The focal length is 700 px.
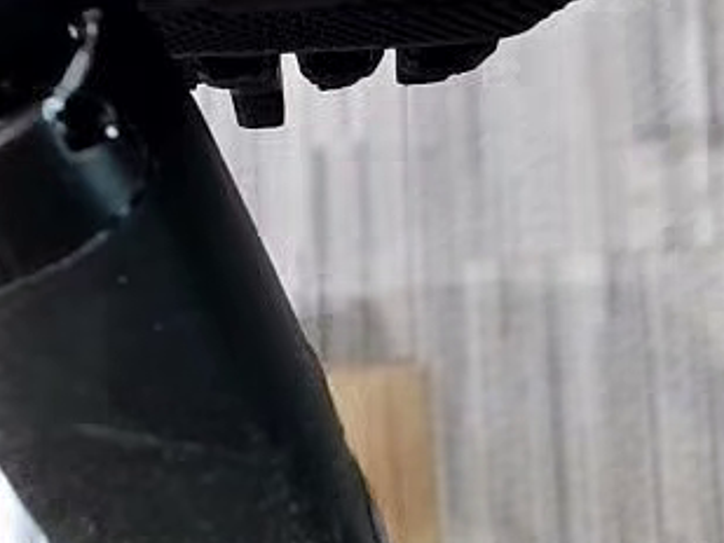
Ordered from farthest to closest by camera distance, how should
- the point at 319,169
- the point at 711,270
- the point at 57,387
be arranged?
the point at 319,169 → the point at 711,270 → the point at 57,387

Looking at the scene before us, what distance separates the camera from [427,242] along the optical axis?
76.5 cm

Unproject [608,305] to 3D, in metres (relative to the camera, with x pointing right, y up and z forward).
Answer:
(0.207, -0.028, 0.658)

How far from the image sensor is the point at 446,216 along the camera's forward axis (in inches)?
29.49

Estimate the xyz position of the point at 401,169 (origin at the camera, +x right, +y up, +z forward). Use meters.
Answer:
(0.040, 0.112, 0.783)

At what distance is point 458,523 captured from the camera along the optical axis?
2.512 feet

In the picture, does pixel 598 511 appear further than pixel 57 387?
Yes

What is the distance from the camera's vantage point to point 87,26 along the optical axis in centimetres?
5.9

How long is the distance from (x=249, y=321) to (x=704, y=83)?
0.612 meters

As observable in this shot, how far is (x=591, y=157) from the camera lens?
656 mm

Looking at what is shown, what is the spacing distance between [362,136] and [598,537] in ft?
1.503

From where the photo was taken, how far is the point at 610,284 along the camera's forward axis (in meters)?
0.653

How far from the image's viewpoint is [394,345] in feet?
2.618

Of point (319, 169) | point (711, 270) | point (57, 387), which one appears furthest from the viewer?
point (319, 169)

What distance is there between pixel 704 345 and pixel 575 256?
120 millimetres

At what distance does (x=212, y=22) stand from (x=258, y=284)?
1.13 inches

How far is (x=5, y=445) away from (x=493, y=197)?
671mm

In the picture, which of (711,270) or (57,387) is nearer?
(57,387)

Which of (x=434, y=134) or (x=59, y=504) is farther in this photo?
(x=434, y=134)

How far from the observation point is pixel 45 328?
6.4cm

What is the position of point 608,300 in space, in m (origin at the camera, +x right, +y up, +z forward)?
(0.207, -0.023, 0.657)

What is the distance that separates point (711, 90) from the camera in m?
0.595

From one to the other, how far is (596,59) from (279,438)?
25.14 inches
